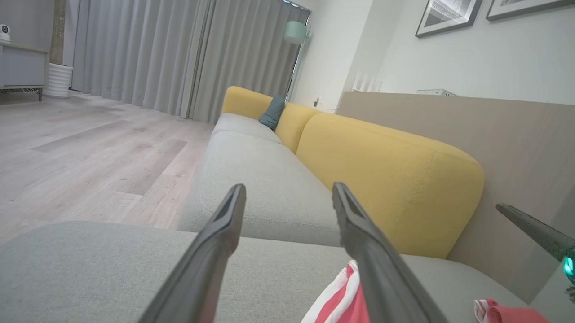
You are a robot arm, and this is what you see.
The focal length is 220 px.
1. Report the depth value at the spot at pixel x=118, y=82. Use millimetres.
It's about 3022 millimetres away.
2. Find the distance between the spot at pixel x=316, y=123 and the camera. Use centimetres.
Somewhere near 145.3 centimetres.
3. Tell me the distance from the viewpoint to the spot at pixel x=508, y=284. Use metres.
The spot at pixel x=508, y=284 sits about 0.619 metres away.
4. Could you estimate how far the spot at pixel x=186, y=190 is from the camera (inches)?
50.6 inches from the camera.
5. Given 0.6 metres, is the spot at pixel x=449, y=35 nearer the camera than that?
no
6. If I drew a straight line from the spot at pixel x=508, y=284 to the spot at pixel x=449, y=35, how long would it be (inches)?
Approximately 54.1 inches.
